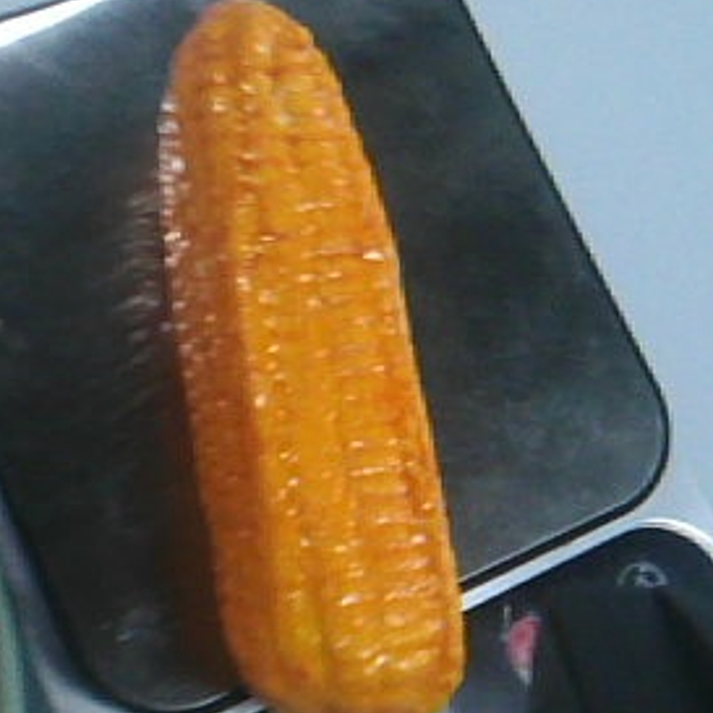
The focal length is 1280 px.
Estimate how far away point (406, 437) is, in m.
0.215
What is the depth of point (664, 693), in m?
0.096
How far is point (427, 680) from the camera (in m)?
0.207
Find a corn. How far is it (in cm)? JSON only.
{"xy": [288, 309], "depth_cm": 21.4}
